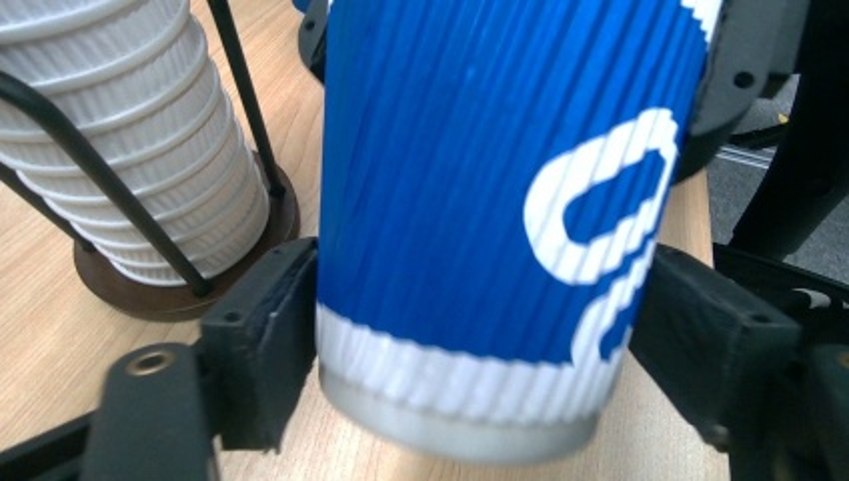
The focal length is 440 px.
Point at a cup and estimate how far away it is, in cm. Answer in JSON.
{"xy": [507, 107], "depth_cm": 5.5}
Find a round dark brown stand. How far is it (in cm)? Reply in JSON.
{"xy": [151, 303], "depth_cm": 19.6}
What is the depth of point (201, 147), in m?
0.16
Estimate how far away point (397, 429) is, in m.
0.07
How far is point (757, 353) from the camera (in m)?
0.06
